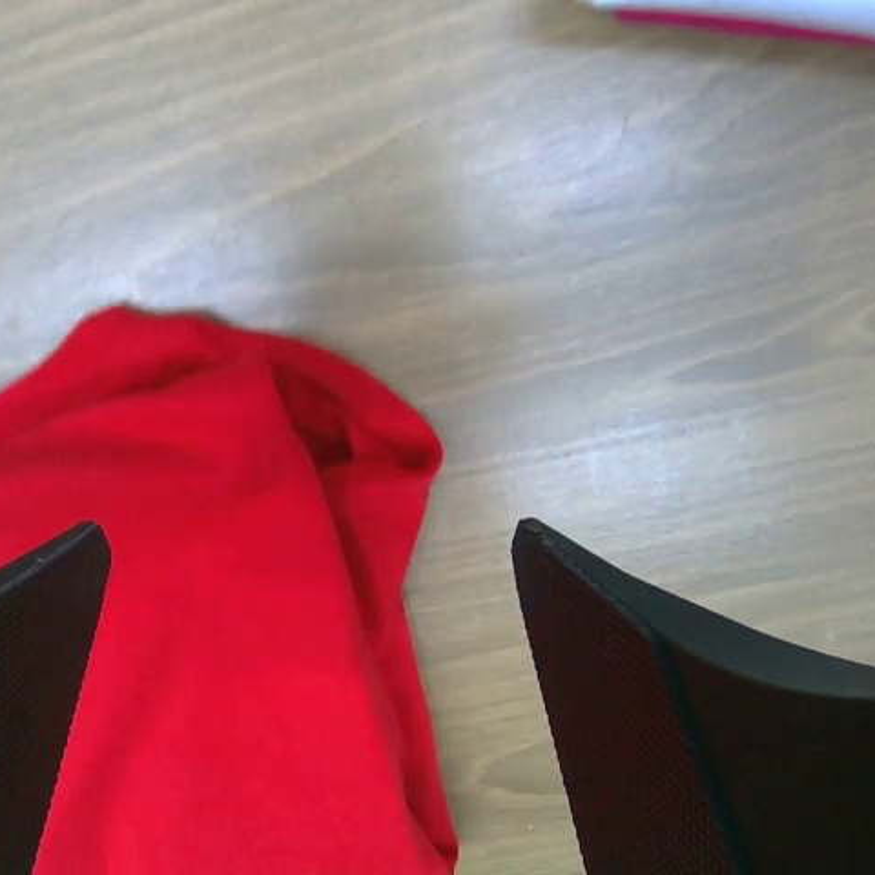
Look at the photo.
How far should you strafe to line up with the red cloth located at <250, 737>?
A) 2 centimetres to the right
B) 2 centimetres to the left
B)
Estimate depth: the red cloth located at <250, 737>.
A) 16 centimetres
B) 24 centimetres
B)
